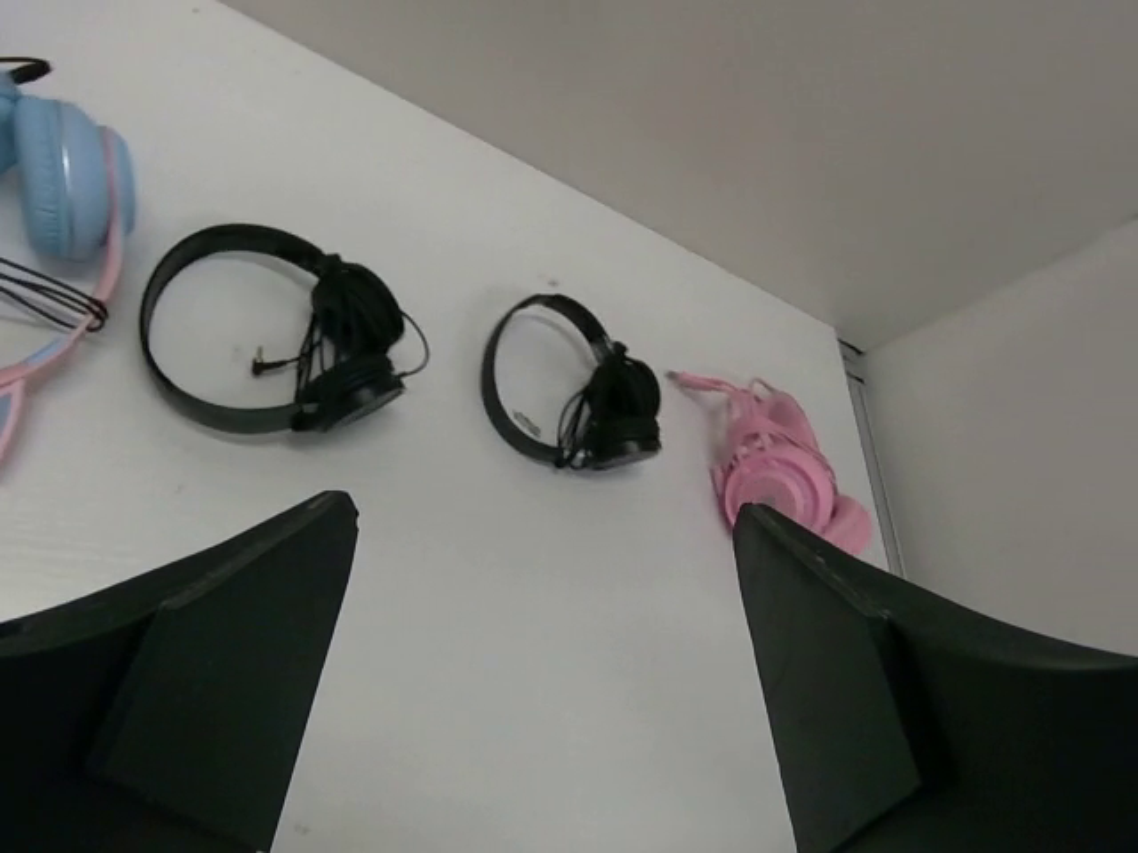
The physical length of the ear cup seen at (x=57, y=137) comes to roughly 8.4 centimetres.
The ear cup seen at (x=57, y=137) and the over-ear headphones seen at (x=772, y=466) are 59.1 centimetres apart.
The small black headphones seen at (x=607, y=430) has a width of 17.5 centimetres.
